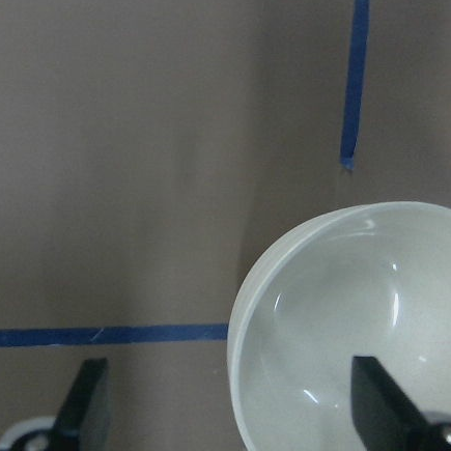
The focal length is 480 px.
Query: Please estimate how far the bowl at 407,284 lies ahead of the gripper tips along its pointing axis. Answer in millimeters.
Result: 113
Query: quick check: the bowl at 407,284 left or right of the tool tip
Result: right
